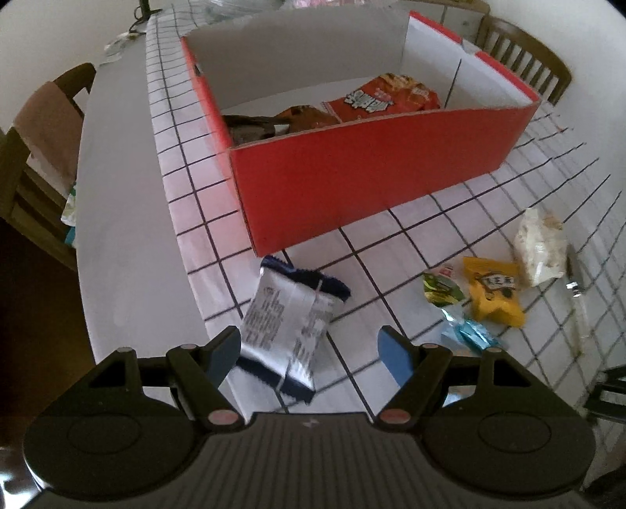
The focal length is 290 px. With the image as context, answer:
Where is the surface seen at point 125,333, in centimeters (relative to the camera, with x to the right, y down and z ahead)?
(-14.4, 5.7, 19.1)

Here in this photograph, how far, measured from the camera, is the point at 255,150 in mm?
123

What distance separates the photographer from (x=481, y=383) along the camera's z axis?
0.218 ft

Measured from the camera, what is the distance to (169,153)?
0.270 meters

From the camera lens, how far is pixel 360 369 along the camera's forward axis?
185 mm

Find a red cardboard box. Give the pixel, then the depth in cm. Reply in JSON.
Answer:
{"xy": [372, 176], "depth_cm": 18.1}

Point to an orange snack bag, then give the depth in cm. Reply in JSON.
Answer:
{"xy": [382, 96], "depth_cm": 25.9}

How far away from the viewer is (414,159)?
18.1 cm

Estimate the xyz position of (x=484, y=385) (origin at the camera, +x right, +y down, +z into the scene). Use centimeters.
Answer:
(4.8, 3.4, 6.5)

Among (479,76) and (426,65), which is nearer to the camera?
(479,76)

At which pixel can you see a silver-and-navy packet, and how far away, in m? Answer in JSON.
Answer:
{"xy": [288, 325], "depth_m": 0.180}

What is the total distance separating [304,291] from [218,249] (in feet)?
0.262

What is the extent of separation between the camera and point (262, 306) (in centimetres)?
18.7

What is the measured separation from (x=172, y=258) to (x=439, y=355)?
0.675 ft

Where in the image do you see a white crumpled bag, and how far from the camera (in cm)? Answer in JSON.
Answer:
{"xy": [542, 247], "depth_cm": 18.3}

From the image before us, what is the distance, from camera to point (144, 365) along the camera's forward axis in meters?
0.082

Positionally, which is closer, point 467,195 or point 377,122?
point 377,122

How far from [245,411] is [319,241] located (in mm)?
136

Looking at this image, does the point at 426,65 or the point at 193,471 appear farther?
the point at 426,65

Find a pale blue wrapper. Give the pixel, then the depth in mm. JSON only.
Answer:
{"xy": [472, 333], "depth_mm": 177}

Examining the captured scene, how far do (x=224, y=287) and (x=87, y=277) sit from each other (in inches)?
5.49

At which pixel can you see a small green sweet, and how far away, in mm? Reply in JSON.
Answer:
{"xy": [440, 288], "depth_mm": 192}

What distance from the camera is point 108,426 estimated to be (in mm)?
47
